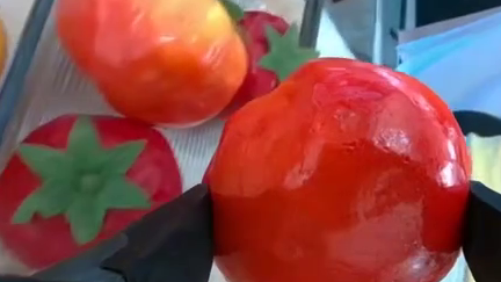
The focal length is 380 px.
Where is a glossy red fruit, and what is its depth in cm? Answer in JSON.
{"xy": [336, 190], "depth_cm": 8.4}
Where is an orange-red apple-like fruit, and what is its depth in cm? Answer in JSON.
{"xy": [150, 30], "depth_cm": 13.3}
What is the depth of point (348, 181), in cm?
8.3
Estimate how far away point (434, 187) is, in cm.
8.6
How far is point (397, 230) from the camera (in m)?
0.09
